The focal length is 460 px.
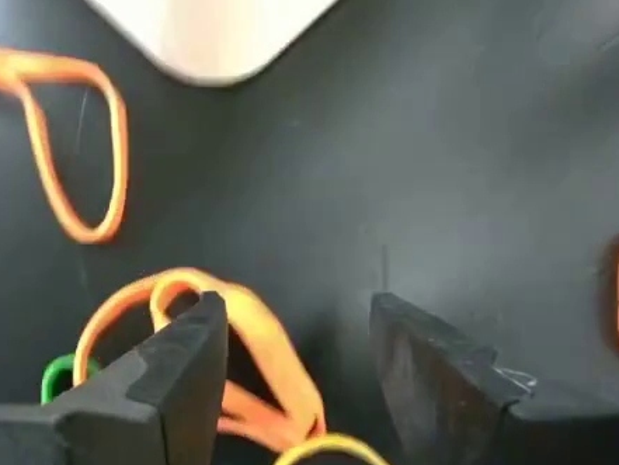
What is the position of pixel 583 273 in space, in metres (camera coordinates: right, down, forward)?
(0.083, 0.012, 0.148)

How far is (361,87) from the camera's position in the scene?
0.489 feet

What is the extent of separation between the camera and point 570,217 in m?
0.151

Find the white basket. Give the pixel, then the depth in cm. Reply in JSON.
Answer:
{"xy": [214, 16], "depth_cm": 13.9}

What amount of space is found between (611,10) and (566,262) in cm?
9.4

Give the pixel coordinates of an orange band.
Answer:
[256, 332]

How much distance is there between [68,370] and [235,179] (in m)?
0.071

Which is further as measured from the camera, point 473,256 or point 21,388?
point 473,256

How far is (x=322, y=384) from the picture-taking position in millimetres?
129

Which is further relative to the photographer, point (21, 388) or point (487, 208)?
point (487, 208)

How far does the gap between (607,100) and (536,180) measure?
0.040 m

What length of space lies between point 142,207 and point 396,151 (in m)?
0.080

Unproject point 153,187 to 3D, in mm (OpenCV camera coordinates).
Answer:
(-47, -13, 132)

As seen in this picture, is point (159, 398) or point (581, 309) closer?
point (159, 398)

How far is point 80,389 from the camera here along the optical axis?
0.197 feet

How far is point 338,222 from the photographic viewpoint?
0.456ft

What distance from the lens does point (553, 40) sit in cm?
16.4

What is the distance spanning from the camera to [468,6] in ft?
0.531

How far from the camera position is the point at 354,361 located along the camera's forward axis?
0.431 feet
